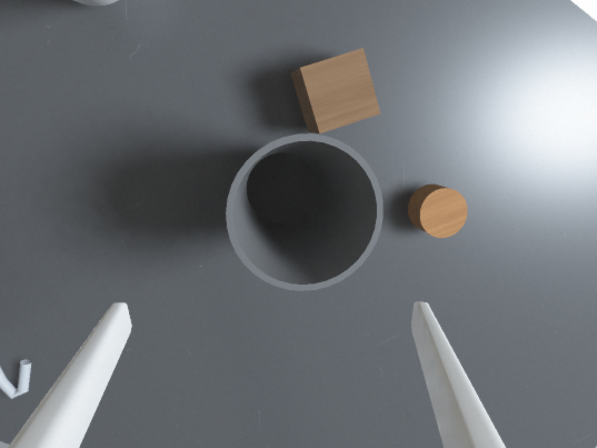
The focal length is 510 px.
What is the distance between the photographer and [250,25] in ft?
0.958

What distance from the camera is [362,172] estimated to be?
228 mm

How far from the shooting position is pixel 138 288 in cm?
31.2

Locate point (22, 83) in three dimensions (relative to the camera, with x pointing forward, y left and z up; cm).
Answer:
(28.0, 14.9, 7.6)

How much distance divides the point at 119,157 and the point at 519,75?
25.1 centimetres

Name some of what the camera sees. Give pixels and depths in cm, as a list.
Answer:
- cup (305, 211): 31.4 cm
- cylinder (437, 210): 31.0 cm
- block (336, 91): 27.2 cm

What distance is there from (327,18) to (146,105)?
0.116 meters

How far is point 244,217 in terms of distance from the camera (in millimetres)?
264

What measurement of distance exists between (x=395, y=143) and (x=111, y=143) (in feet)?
0.554

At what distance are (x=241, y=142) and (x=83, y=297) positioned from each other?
0.133 m

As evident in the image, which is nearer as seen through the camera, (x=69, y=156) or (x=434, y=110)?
(x=69, y=156)

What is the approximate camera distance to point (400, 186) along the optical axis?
325 millimetres

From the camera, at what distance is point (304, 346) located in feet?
1.104

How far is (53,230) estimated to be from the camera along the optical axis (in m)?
0.298

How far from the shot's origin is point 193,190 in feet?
1.002

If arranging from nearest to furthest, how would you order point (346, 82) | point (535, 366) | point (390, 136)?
1. point (346, 82)
2. point (390, 136)
3. point (535, 366)

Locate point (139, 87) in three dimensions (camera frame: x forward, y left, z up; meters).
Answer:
(0.290, 0.089, 0.077)
